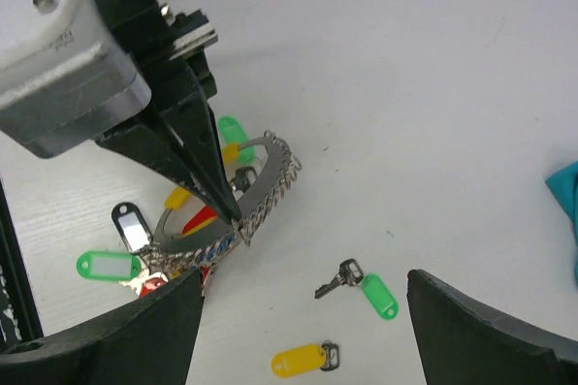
<question>Trimming the image from the top edge downward, which of the yellow tag @ 292,363 or the green-tagged key @ 98,266 stays visible longer?
(a) the yellow tag
(b) the green-tagged key</question>
<answer>a</answer>
<question>To crop the yellow tag @ 292,363 out of this picture while leaving the green-tagged key @ 98,266 in, which edge, left or right, should the crop come from?
(a) left
(b) right</question>
<answer>b</answer>
<question>If a vertical line swept across the image from right to left, which would it hit last: the yellow tag @ 292,363 or the green-tagged key @ 98,266?
(a) the yellow tag
(b) the green-tagged key</question>
<answer>b</answer>
